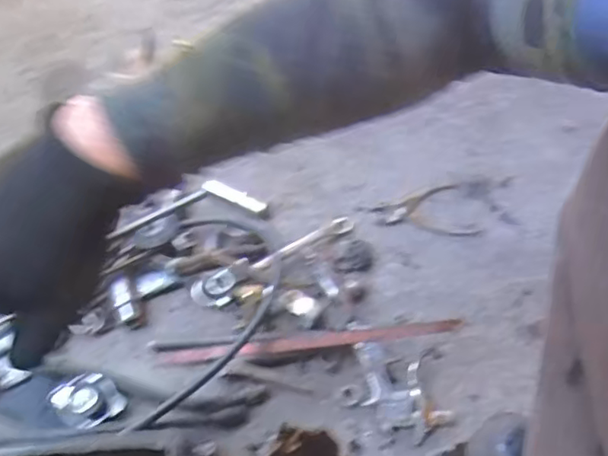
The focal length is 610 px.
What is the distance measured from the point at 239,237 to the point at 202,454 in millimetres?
241

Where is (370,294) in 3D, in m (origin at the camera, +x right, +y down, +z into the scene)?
(0.072, 0.074, 0.679)

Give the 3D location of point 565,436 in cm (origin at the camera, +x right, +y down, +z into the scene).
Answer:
(16.6, 13.4, 39.9)

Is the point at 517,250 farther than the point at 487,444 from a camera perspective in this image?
Yes

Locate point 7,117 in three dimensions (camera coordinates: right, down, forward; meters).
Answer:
(-0.382, -0.141, 0.771)

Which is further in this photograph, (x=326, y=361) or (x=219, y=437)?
(x=326, y=361)

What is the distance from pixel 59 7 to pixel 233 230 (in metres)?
0.51

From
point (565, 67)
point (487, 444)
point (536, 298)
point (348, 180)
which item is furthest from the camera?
point (348, 180)

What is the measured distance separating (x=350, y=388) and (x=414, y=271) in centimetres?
17.9

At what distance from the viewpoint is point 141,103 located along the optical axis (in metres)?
0.28

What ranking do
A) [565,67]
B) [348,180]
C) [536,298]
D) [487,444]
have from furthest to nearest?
[348,180] → [536,298] → [487,444] → [565,67]

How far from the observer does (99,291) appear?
1.987ft

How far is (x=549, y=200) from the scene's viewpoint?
2.676 ft

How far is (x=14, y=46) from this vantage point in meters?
0.88

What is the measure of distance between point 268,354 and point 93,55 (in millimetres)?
531

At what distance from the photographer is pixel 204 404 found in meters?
0.56

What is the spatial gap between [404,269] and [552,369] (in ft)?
1.10

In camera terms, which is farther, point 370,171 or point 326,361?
point 370,171

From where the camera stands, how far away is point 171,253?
2.064ft

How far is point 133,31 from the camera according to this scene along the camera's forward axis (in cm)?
90.5

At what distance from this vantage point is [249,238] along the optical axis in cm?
67.1

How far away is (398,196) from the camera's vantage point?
78.7 centimetres

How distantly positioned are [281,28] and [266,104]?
3.5cm
